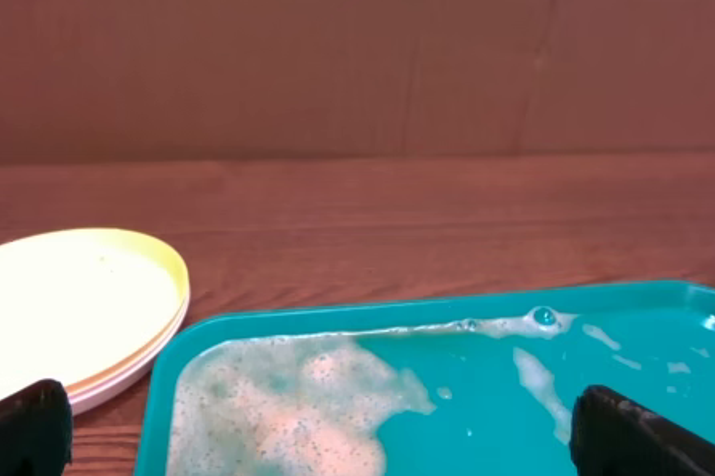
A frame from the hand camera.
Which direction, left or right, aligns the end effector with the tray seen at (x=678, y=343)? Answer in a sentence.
Horizontally, the tray seen at (x=678, y=343) is offset from the gripper to the right.
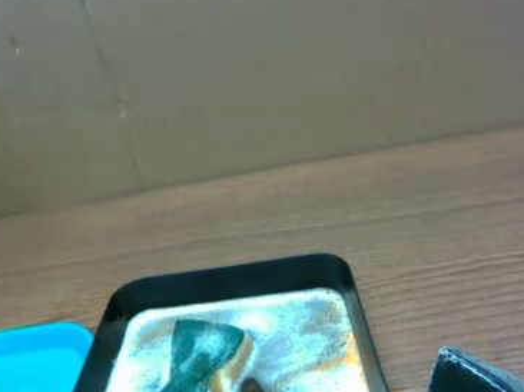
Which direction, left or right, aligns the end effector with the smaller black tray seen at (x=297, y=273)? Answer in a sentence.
Horizontally, the smaller black tray seen at (x=297, y=273) is offset from the gripper to the right.
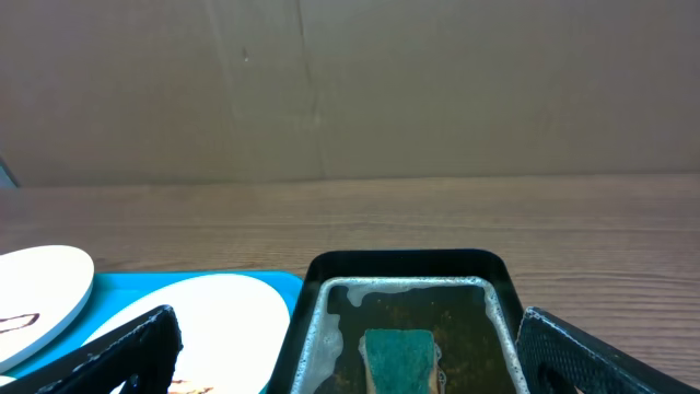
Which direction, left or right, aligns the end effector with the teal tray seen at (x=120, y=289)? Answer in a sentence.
Horizontally, the teal tray seen at (x=120, y=289) is offset from the gripper to the left.
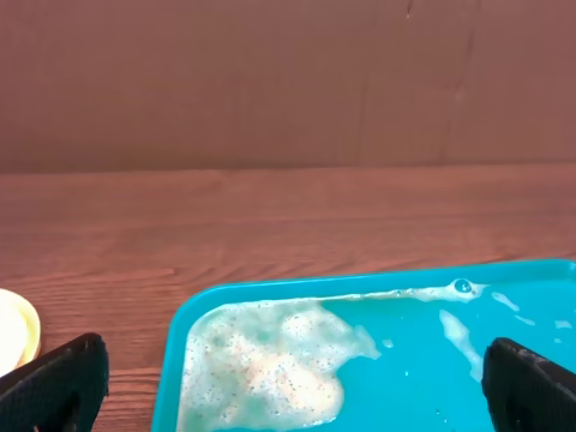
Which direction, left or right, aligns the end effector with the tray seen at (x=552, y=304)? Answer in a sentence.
Horizontally, the tray seen at (x=552, y=304) is offset from the gripper to the right.
